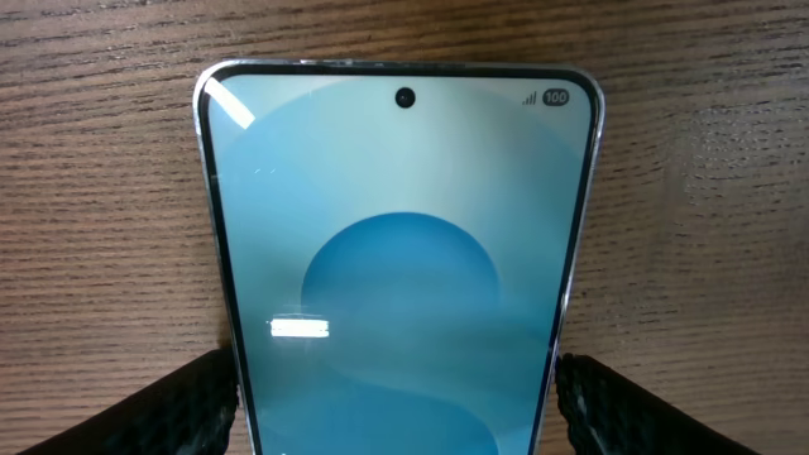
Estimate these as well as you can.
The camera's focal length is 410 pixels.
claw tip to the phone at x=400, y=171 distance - 5cm
